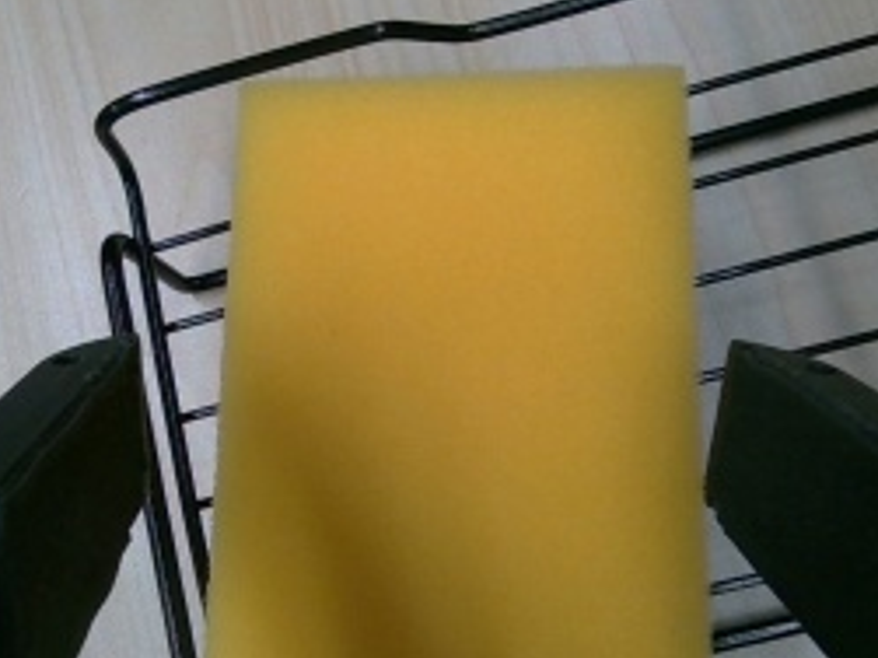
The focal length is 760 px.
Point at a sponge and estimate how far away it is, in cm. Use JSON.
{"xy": [459, 411], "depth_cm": 10.9}
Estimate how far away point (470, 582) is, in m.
0.104
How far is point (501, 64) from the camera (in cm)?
18.7
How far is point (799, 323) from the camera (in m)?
0.167
